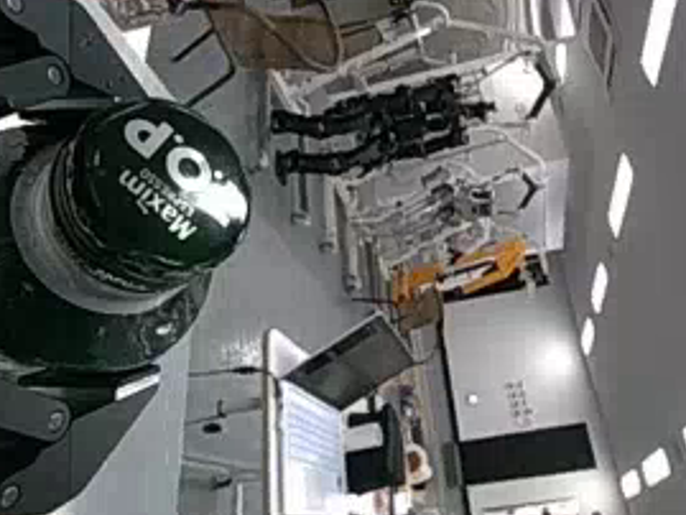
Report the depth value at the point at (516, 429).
It's roughly 733 centimetres from the lens.
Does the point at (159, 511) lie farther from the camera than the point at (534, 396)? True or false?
false
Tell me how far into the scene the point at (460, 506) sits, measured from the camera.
718 centimetres or so.
